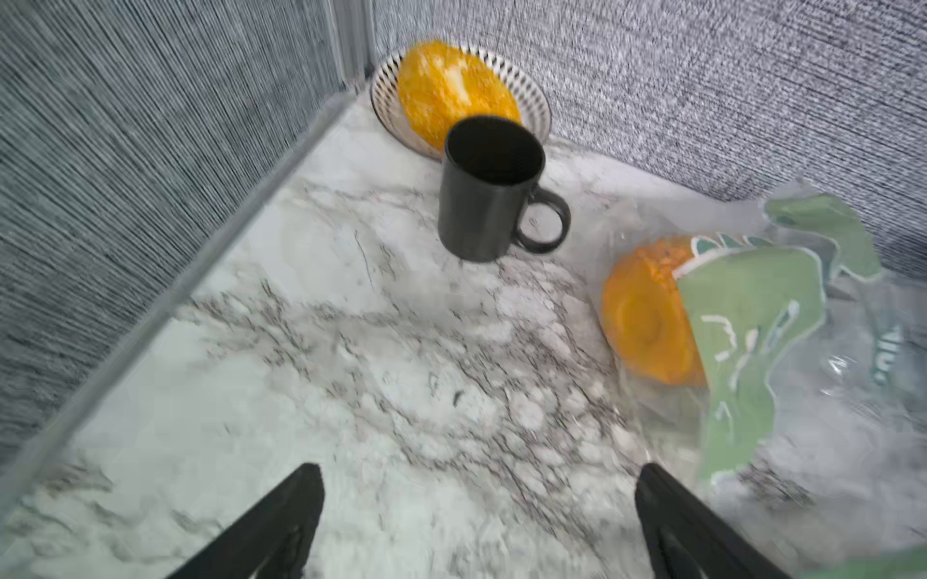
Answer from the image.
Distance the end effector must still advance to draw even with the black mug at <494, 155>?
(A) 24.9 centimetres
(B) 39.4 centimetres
A
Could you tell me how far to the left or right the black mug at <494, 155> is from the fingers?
right: 1.8 centimetres
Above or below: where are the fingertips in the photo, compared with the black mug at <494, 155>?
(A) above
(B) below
B
